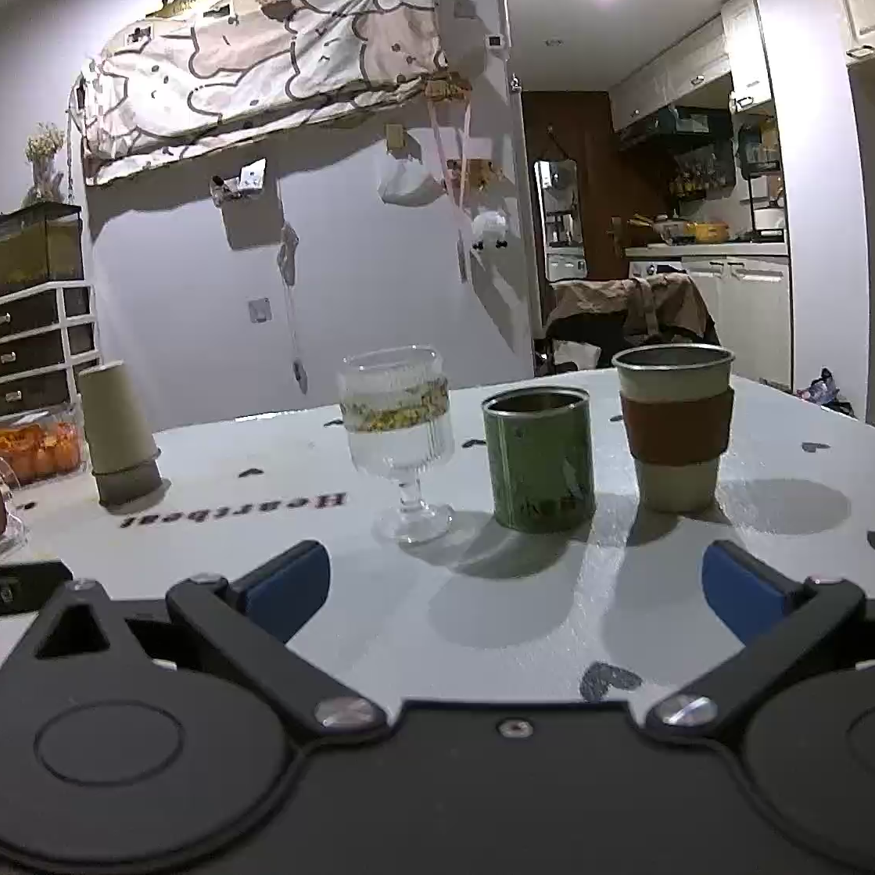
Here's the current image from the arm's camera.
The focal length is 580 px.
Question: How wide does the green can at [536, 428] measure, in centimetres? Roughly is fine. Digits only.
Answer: 7

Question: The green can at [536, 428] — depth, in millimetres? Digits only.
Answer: 358

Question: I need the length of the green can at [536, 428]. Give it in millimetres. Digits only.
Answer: 103

